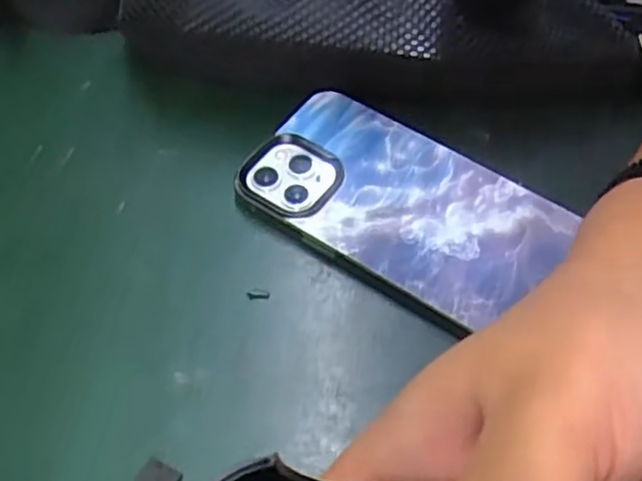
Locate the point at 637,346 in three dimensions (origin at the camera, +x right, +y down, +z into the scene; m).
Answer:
(0.072, 0.024, 0.151)

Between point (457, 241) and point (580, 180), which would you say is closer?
point (457, 241)

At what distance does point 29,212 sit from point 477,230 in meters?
0.203

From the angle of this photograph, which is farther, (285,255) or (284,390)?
(285,255)

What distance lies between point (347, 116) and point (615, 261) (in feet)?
0.604

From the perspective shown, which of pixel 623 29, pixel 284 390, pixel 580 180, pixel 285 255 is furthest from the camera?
pixel 580 180

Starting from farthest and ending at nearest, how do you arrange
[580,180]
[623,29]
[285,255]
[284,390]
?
[580,180] → [623,29] → [285,255] → [284,390]

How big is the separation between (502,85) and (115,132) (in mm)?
195

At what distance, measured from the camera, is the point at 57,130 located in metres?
0.352

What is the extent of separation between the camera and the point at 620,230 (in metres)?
0.205

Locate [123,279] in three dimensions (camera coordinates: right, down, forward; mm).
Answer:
(-83, 16, 309)

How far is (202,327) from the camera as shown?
29.6cm

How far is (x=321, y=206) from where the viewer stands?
0.316 meters

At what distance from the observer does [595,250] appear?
0.197 metres

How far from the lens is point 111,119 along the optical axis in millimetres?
355

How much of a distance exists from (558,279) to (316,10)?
17.3 cm

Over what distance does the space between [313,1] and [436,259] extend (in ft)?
0.413

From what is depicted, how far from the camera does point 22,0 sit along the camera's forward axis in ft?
1.209

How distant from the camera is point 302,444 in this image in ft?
0.886

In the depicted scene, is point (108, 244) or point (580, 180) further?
point (580, 180)

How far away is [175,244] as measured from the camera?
31.6 centimetres

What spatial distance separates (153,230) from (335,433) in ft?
0.407

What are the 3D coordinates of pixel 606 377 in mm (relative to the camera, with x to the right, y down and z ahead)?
(61, 29, 142)
